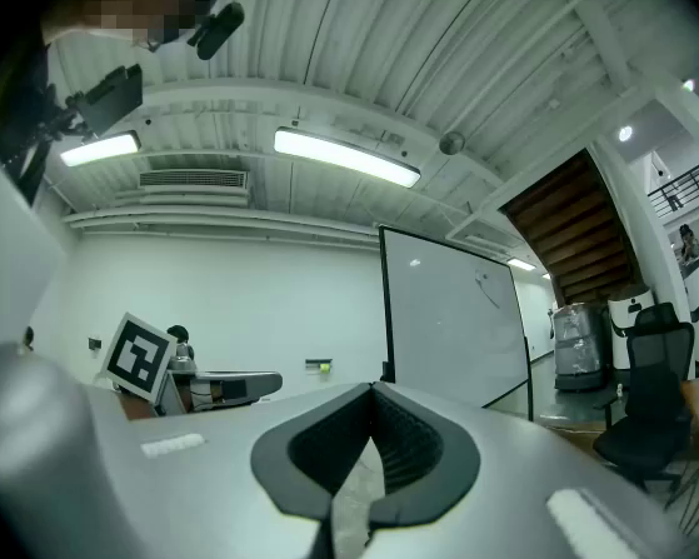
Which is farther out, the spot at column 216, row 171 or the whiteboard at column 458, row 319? The spot at column 216, row 171
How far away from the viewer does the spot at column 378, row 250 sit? Approximately 278.5 centimetres
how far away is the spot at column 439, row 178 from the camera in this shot Approximately 181.7 centimetres
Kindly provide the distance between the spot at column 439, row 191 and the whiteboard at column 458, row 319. Approximately 181.6 centimetres
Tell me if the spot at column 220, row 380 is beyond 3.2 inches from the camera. Yes
